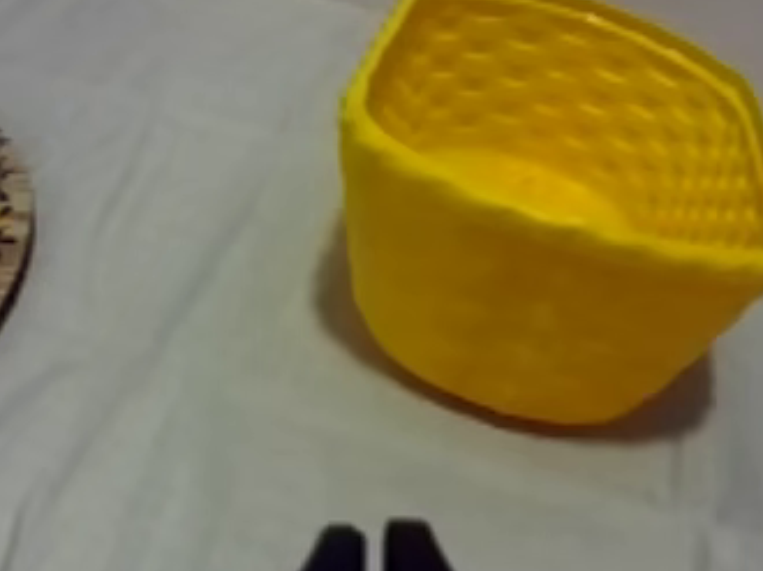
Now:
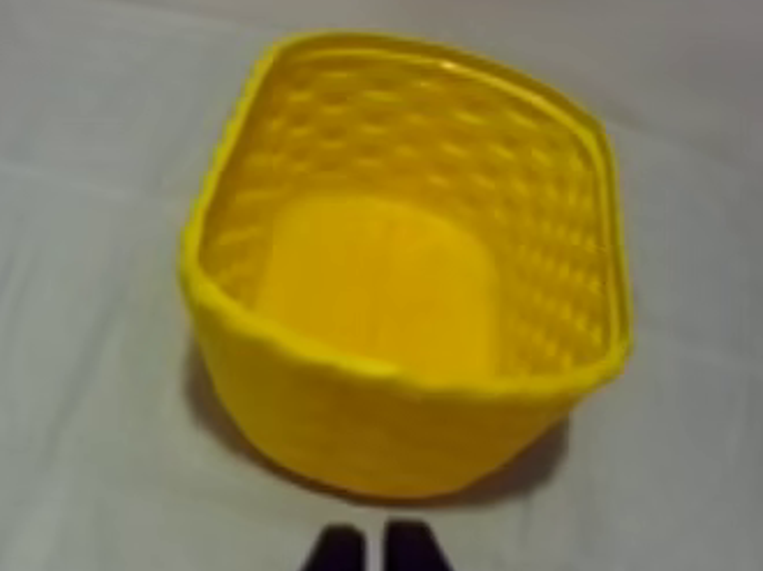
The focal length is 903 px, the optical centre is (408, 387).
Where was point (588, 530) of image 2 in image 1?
[740, 479]
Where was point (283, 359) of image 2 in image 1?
[454, 203]
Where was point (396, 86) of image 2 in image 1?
[540, 38]
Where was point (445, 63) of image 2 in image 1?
[590, 17]
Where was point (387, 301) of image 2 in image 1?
hidden
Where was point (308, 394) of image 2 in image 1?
[475, 253]
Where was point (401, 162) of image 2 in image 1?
[538, 121]
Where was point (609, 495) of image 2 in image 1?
[758, 449]
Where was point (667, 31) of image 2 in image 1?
out of view
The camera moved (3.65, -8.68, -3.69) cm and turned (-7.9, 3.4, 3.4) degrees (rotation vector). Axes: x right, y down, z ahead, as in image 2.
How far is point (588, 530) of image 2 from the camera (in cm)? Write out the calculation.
Same point in image 1: (740, 479)
Lens distortion: too large to triangulate
Estimated depth ≈ 41.4 cm
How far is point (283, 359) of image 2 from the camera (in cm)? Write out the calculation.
Same point in image 1: (454, 203)
Lens distortion: small
With the camera's turn undone = (454, 203) rotated by (7.9, -3.4, -3.4) degrees = (386, 68)
Disparity in y = 68 - 359 = -291 px
Pixels from centre = 68 - 387 = -319 px
Depth = (focal length * move down - pixels from centre * move ahead) / disparity = (903 * (-8.68) - (-319) * (-3.69)) / (-291) = (-7838.04 - 1177.11) / (-291) = -9015.15 / (-291) = 31.0 cm
